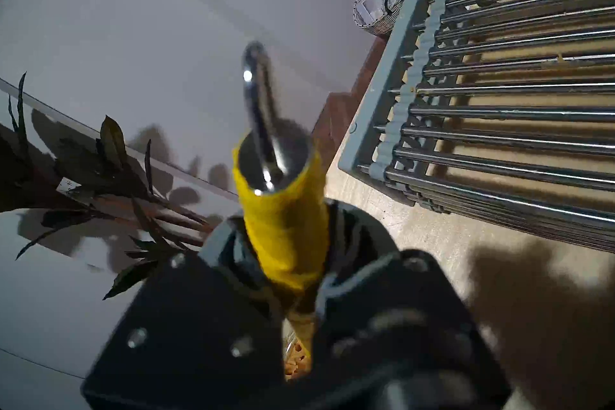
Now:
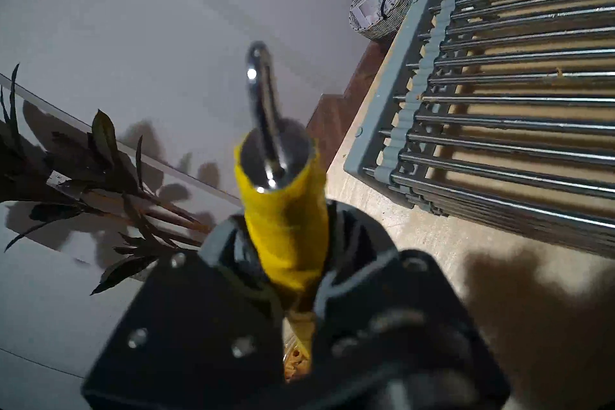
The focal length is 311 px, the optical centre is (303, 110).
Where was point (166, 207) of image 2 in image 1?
[176, 210]
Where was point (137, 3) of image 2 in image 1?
[141, 9]
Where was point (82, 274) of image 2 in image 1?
[94, 279]
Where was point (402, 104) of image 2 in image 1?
[397, 97]
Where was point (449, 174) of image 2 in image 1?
[450, 170]
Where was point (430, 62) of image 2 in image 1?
[425, 53]
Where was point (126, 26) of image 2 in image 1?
[131, 32]
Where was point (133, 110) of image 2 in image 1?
[141, 115]
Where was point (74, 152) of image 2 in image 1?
[83, 158]
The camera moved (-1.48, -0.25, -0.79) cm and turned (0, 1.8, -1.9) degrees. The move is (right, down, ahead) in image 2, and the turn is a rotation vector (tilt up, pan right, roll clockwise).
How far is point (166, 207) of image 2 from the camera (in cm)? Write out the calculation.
In image 1: (176, 210)
Lens distortion: small
Without the rotation = (176, 210) rotated by (0, -1.8, 1.9) degrees = (161, 207)
Parallax in x = 161 − 166 = -5 px, too small to triangulate
Depth by eye ≈ 128.3 cm
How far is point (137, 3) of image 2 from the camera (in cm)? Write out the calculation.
In image 1: (141, 9)
Lens distortion: too large to triangulate
Depth by eye ≈ 137.2 cm
